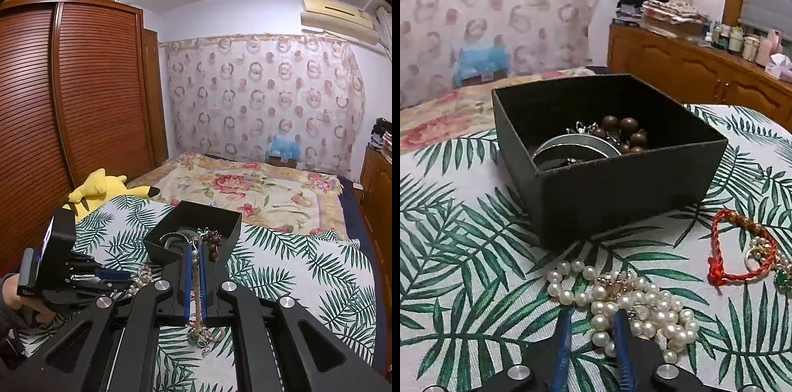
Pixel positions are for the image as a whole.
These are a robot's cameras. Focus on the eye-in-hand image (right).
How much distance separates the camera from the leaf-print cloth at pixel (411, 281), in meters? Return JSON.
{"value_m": 0.134}

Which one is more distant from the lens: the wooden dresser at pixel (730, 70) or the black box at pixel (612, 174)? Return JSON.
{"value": "wooden dresser"}

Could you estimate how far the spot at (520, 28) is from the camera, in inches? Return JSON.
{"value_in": 65.4}

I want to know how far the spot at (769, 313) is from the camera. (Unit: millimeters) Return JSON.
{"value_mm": 137}

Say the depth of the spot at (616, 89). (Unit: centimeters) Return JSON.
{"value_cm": 24.8}

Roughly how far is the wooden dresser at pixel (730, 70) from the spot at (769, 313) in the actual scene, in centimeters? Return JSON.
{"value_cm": 140.2}

